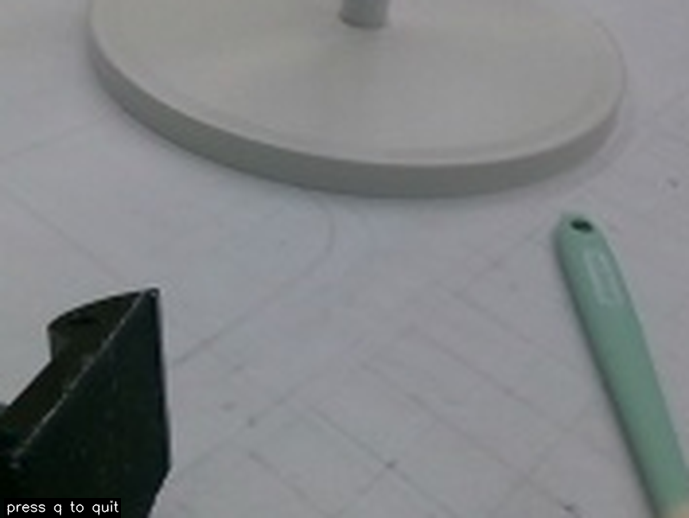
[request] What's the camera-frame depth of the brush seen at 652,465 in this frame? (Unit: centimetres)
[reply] 19.0
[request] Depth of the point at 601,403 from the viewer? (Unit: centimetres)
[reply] 20.9
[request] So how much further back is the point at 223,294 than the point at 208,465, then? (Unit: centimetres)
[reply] 4.3
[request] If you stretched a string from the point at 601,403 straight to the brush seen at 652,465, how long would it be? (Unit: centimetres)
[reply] 2.3
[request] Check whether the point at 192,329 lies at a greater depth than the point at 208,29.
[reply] no
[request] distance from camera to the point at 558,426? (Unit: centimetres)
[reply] 20.2
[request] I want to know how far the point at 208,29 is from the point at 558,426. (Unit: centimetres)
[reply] 20.1
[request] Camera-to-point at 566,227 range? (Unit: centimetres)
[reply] 25.6
